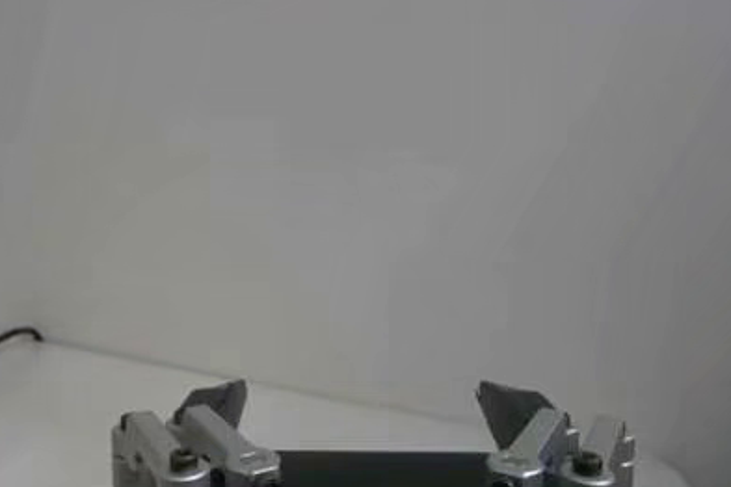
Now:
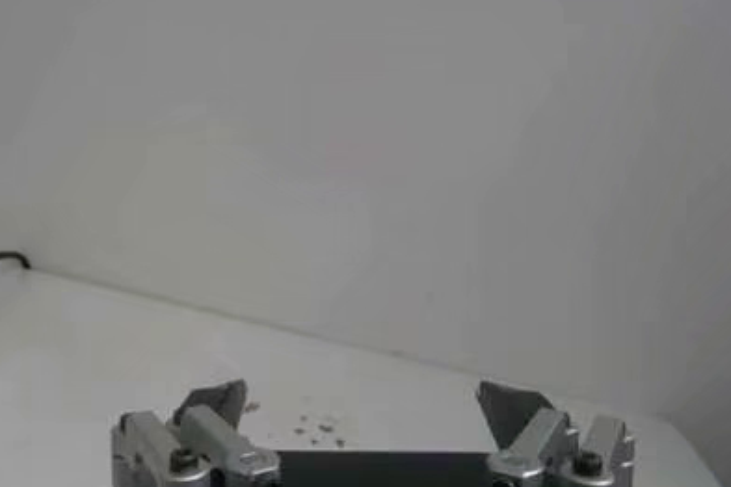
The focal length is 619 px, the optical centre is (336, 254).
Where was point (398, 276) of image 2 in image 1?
[398, 333]
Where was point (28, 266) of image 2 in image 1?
[41, 340]
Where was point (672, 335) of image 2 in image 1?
[668, 379]
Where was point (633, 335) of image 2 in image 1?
[630, 381]
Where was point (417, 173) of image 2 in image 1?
[410, 235]
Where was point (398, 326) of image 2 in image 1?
[402, 382]
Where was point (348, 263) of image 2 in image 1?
[349, 323]
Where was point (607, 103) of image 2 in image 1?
[587, 161]
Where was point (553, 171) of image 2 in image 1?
[540, 228]
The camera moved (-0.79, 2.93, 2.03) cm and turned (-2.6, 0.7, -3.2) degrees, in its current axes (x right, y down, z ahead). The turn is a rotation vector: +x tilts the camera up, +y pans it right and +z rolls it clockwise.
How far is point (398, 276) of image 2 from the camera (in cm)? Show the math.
Match in image 1: (398, 333)
Lens distortion: small
Corrected for the turn = (398, 333) rotated by (2.6, -0.7, 3.2) degrees = (386, 308)
Disparity in y = 308 − 276 = 32 px
Pixels from centre = 308 − 254 = 54 px
Depth = (focal length × move down − pixels from centre × move ahead) ÷ disparity = (619 × 2.93 − 54 × 2.03) ÷ 32 = (1813.67 − 109.62) ÷ 32 = 1704.05 ÷ 32 = 53.3 cm
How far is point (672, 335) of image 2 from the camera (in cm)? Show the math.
Match in image 1: (668, 379)
Lens distortion: small
Corrected for the turn = (668, 379) rotated by (2.6, -0.7, 3.2) degrees = (649, 367)
Disparity in y = 367 − 335 = 32 px
Pixels from centre = 367 − 254 = 113 px
Depth = (focal length × move down − pixels from centre × move ahead) ÷ disparity = (619 × 2.93 − 113 × 2.03) ÷ 32 = (1813.67 − 229.39) ÷ 32 = 1584.28 ÷ 32 = 49.5 cm
